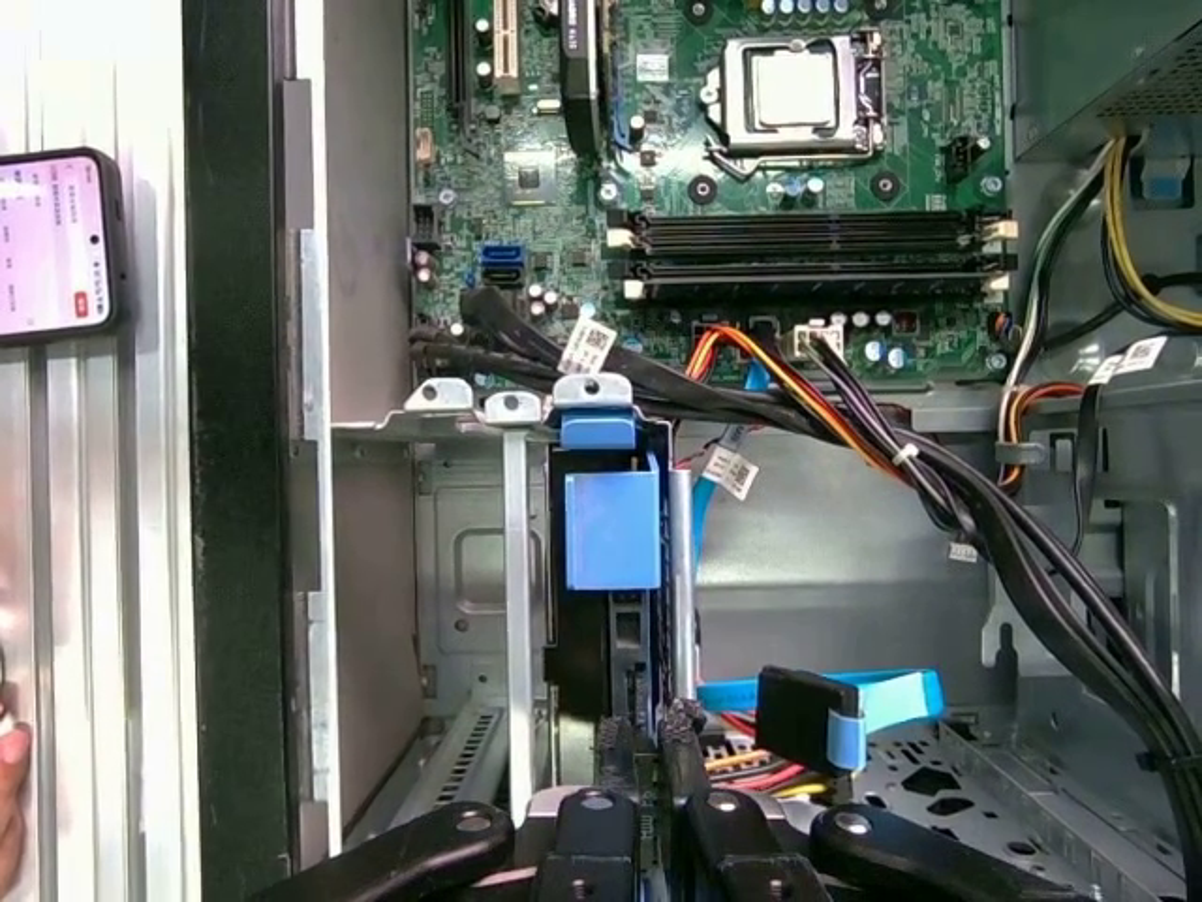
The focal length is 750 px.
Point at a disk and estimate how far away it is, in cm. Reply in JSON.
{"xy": [609, 562], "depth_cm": 16.6}
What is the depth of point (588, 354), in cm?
23.6
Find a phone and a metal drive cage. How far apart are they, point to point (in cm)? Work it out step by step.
Phone: pixel (47, 245), depth ≈ 31.4 cm
Metal drive cage: pixel (470, 562), depth ≈ 32.2 cm
Difference across the image ≈ 22.5 cm
Depth difference = 32.2 - 31.4 = 0.8 cm
Total distance = √(difference across the image² + depth difference²) = √(22.5² + 0.8²) = 22.5 cm
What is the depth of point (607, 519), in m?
0.166
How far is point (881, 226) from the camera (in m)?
0.297
